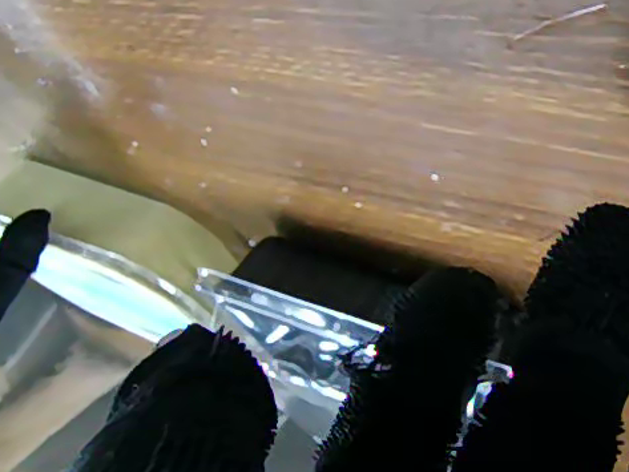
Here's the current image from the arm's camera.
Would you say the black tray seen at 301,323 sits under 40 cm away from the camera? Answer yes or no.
yes
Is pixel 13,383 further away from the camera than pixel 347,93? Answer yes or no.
yes
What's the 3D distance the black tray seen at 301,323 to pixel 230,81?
9.6 cm
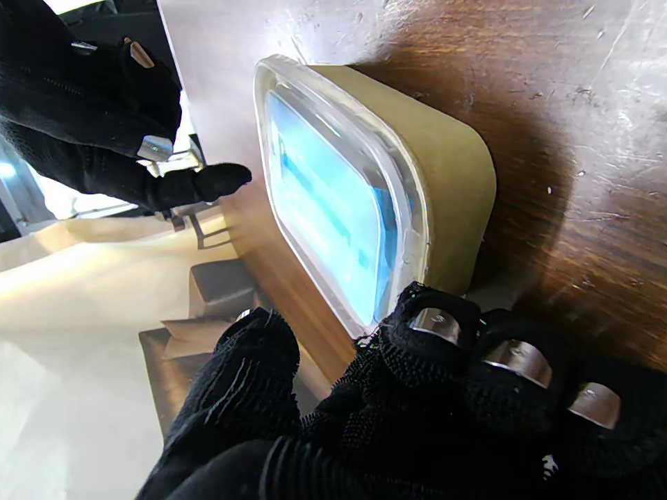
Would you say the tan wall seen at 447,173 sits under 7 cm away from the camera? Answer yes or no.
no
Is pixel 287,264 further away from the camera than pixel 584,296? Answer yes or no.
yes
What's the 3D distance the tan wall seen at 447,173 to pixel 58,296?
81.7 cm
